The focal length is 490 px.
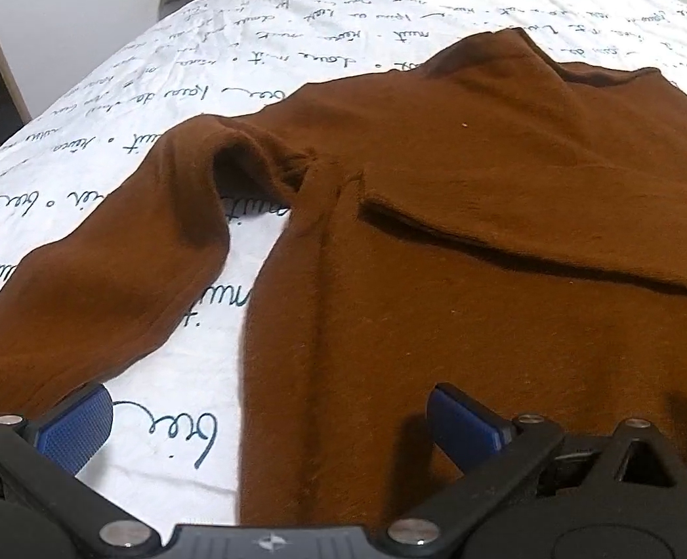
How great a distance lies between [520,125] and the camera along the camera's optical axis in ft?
0.97

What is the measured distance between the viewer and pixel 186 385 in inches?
7.38

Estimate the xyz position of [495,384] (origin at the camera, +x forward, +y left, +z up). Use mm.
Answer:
(170, -55, -37)

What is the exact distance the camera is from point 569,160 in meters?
0.27

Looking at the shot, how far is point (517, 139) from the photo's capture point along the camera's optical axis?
286 millimetres

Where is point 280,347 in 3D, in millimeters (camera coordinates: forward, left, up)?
(181, 23, -25)

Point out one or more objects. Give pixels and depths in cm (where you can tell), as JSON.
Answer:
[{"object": "white bed sheet", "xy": [178, 51]}, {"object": "brown sweater", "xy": [505, 201], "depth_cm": 23.9}]

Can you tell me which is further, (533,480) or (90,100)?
(90,100)

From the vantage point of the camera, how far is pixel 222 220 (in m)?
0.22

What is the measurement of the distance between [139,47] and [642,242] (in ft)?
2.00

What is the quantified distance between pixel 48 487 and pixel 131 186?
9.15 inches

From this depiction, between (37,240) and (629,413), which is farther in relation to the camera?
(37,240)

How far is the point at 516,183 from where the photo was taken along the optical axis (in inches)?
9.87

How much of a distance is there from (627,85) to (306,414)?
0.38 m

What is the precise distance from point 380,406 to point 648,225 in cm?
17.3

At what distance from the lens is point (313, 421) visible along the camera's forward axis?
0.16 meters

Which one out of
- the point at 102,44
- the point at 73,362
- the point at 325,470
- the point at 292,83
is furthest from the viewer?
the point at 102,44

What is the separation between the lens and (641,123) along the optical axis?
302mm
